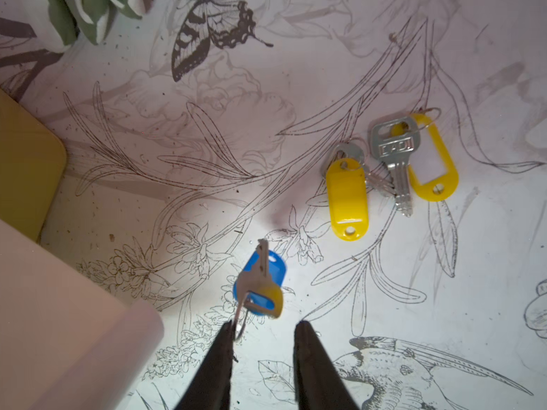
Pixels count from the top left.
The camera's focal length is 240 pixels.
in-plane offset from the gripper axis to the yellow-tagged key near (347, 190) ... 5 cm right and 3 cm up
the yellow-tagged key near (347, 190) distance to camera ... 14 cm
